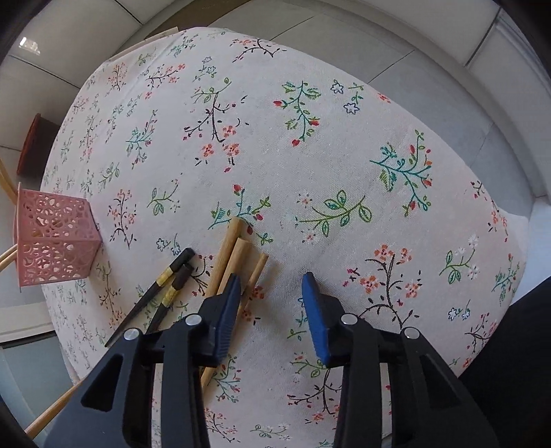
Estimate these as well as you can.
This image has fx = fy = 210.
1. Depth to the surface at (348,270), please. In millimetres, please.
117 mm
2. Given 100 mm, is the surface at (126,138) nearer the camera than that? Answer yes or no.
No
3. I want to know how far the surface at (429,230) is from the camera. In millimetres, please.
105 mm
4. What's the distance from my viewpoint to the surface at (342,195) (millimetres)?
119 mm
5. Of the two, the surface at (316,226) and the surface at (405,71), which is closest to the camera?
The surface at (316,226)
6. how far apart the surface at (348,270) and the surface at (316,226)
In millimetres, please.
32 mm
7. Tell me the distance from the camera to the surface at (222,141). In millimetres, please.
138 mm
8. From the surface at (429,230), how far is the surface at (405,71) (millimetres)?
504 mm
